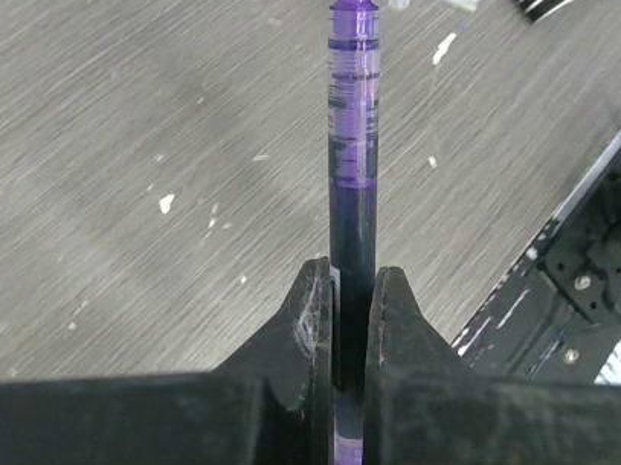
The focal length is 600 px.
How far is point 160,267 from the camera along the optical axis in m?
0.347

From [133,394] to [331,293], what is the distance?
0.084 metres

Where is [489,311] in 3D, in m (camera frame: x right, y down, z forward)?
(0.125, 0.055, 0.414)

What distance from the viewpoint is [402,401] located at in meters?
0.036

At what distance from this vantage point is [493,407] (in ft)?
0.114

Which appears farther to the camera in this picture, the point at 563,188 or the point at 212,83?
the point at 563,188

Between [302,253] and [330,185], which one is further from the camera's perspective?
[302,253]

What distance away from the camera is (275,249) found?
0.370 m

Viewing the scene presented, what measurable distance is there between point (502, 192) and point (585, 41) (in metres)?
0.172

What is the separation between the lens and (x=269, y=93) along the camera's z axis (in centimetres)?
38.5

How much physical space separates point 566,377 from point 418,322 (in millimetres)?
370

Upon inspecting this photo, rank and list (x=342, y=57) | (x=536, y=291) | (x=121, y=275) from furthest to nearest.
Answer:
(x=536, y=291), (x=121, y=275), (x=342, y=57)

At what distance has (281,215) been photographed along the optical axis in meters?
0.375

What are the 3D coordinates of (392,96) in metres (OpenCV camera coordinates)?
(0.058, -0.096, 0.416)

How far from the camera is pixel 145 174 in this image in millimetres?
352

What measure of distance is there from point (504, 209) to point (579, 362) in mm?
124

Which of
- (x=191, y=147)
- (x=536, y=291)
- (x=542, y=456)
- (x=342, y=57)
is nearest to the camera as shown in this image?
(x=542, y=456)

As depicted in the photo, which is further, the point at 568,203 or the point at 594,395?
the point at 568,203

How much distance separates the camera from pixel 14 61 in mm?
338

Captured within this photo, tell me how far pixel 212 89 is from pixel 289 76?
52 mm

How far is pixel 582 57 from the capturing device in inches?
19.08

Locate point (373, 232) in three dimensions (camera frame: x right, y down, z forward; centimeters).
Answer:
(1.3, 0.0, 12.1)

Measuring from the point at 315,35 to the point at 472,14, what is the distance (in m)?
0.137
